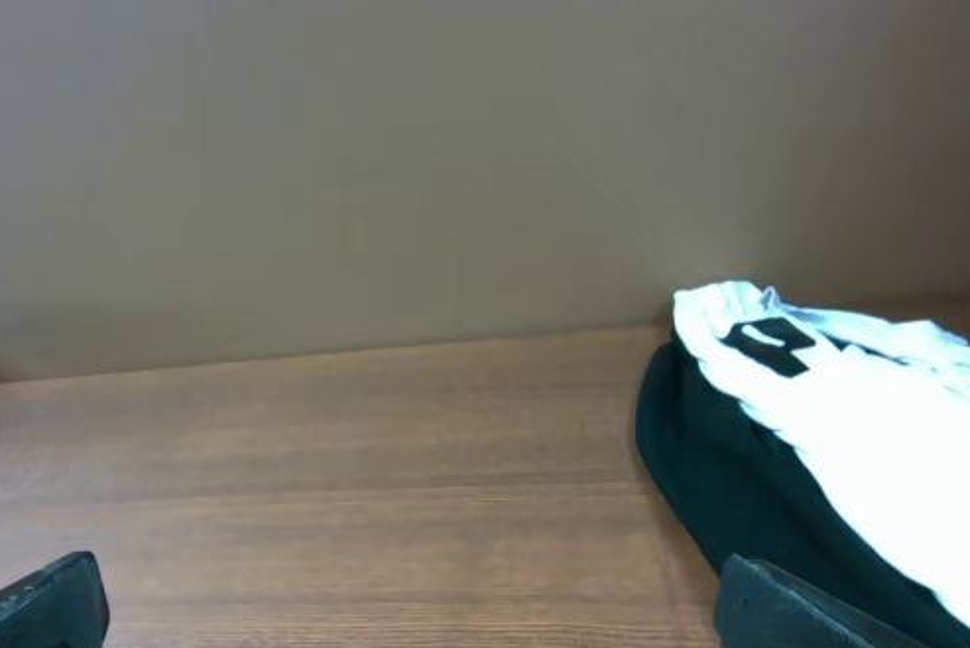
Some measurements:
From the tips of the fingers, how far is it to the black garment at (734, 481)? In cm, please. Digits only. 33.5
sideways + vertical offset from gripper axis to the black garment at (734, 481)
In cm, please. right 18.1 and down 15.2
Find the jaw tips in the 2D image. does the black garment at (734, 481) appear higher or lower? higher
